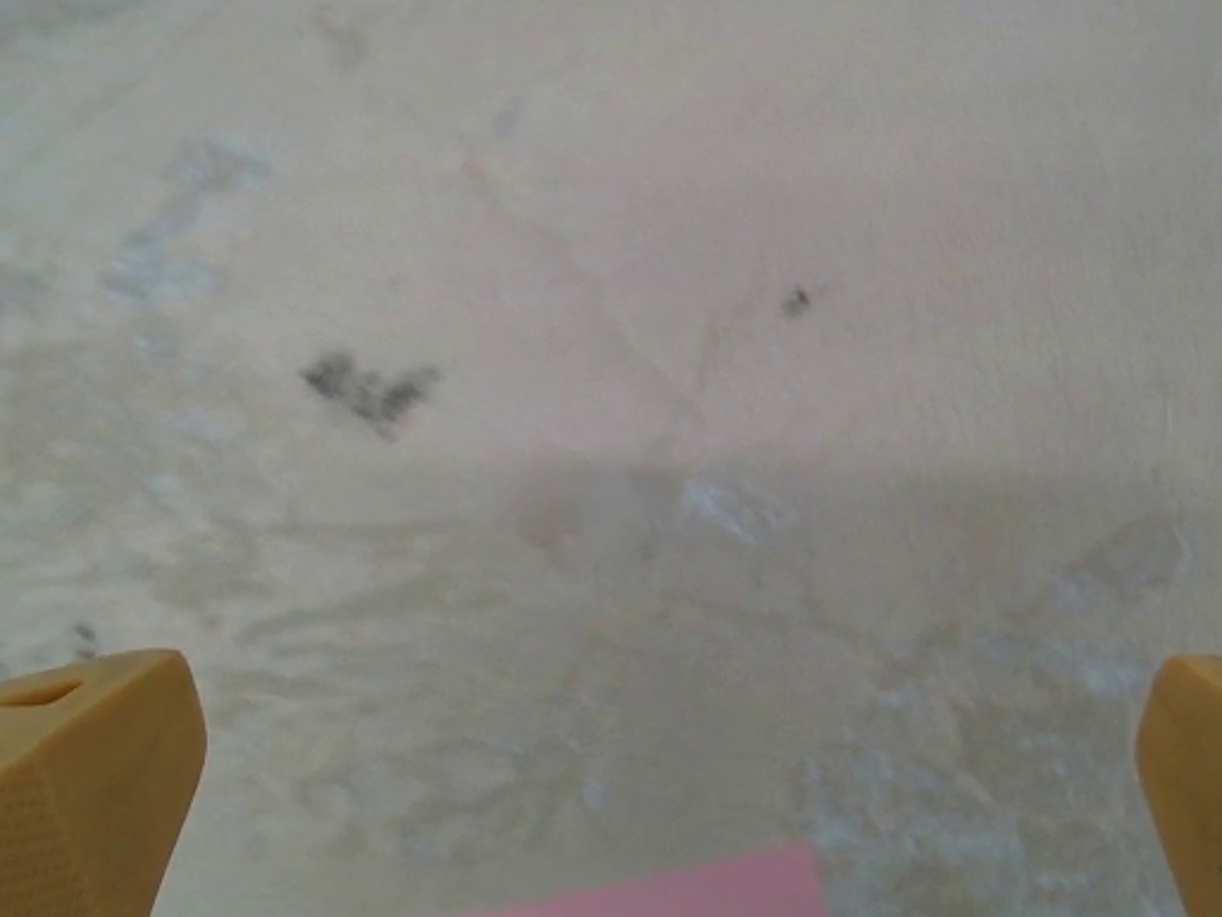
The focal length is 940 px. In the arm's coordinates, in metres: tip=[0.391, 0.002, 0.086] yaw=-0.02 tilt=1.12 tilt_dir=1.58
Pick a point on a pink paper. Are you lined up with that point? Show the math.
Pink paper: at (765, 894)
Spot straight below the gripper: (694, 841)
Error right in the image ≈ 0.011 m
Error up in the image ≈ -0.008 m
Image right, in the arm's axes = (cos(yaw), sin(yaw)) = (cos(-0.02), sin(-0.02)) = (1.000, -0.020)
Image up, in the arm's axes = (-sin(yaw), cos(yaw)) = (0.020, 1.000)
Move = error right × image right + error up × image up = 0.011 × (1.000, -0.020) + (-0.008) × (0.020, 1.000) = (0.011, -0.008) m
Target = tip + move = (0.391, 0.002) + (0.011, -0.008) = (0.402, -0.006) m
Length of the move = √(0.011² + (-0.008)²) = 0.014 m
Lined up (within 0.02 m)? 0.014 < 0.02, so yes
